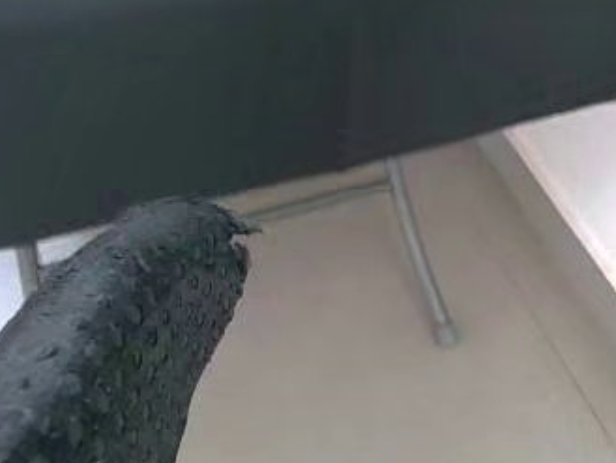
### At what distance from the camera does the spot at pixel (x=141, y=6) appear?
8.1 in

### At what distance from the camera does the spot at pixel (x=92, y=325) appear?
2.7 in

### At what distance from the camera does the spot at pixel (x=519, y=38) appear?
10.0 in

